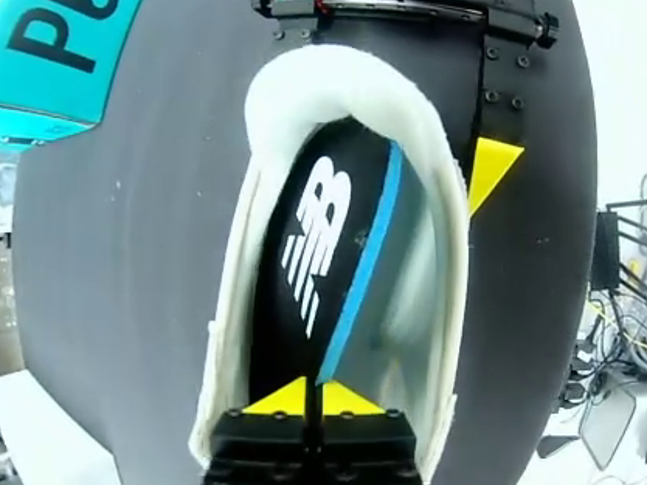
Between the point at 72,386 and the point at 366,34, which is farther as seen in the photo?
the point at 72,386

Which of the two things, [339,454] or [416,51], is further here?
[416,51]

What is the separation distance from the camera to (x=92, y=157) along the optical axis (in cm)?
26.1

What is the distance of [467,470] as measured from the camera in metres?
0.16

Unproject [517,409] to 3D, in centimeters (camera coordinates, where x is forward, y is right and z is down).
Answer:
(15.0, 11.7, 9.7)

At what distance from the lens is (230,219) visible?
0.676 ft

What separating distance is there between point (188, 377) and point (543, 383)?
0.25 meters

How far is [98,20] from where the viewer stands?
0.21 meters

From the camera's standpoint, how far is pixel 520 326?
0.499 ft

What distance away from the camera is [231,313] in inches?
4.16

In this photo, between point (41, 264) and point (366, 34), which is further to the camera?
point (41, 264)

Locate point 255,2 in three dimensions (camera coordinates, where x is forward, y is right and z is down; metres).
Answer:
(0.133, -0.033, -0.126)

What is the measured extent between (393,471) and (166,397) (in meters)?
0.24

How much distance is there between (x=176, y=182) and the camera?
0.22m

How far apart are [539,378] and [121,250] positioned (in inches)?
12.70

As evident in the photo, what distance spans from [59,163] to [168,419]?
31.5 centimetres

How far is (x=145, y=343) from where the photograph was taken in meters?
0.24
